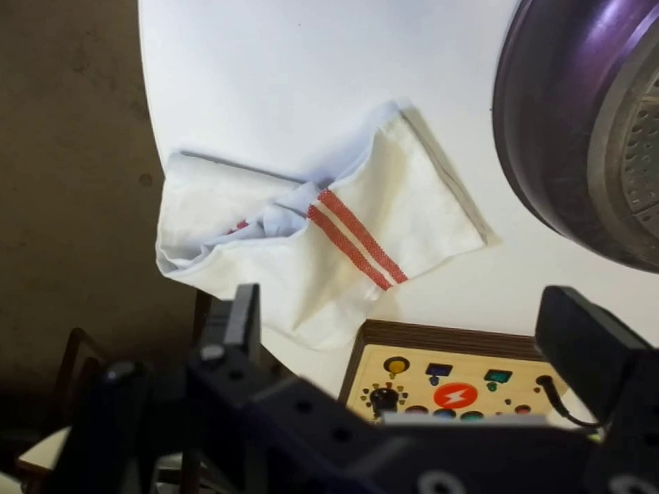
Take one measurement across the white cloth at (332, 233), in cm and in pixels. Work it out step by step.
Actual size ≈ 22.4 cm
Edges: (161, 270), (461, 207)
Apparent size = √((461 - 161)² + (270 - 207)²) = 307 px
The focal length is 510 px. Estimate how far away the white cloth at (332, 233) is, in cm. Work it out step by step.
Distance = focal length · actual size / apparent size = 510 · 22.4 / 307 = 37.2 cm
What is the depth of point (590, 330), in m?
0.132
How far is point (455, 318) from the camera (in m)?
0.452
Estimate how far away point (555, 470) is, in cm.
8.0
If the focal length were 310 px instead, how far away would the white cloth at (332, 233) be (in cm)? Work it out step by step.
Distance = focal length · actual size / apparent size = 310 · 22.4 / 307 = 22.6 cm
